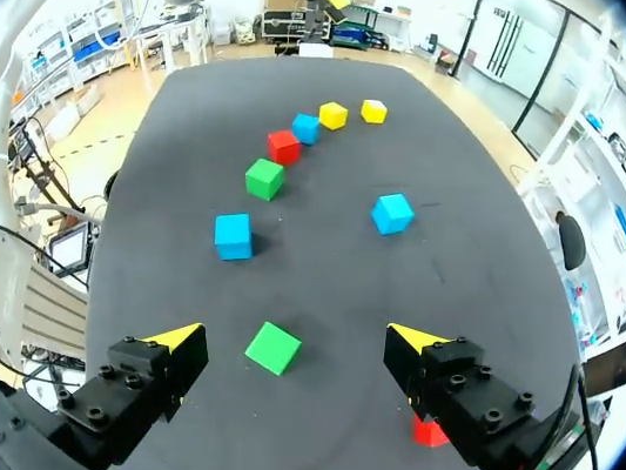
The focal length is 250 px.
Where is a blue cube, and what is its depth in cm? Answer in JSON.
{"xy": [392, 213], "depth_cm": 23.7}
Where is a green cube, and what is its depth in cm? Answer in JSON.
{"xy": [271, 349], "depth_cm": 16.2}
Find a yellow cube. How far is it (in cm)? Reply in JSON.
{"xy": [332, 114], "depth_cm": 32.8}
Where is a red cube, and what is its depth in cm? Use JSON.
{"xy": [285, 146], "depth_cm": 27.5}
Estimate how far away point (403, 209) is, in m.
0.239
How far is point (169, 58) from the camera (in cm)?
177.7
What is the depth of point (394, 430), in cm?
15.6
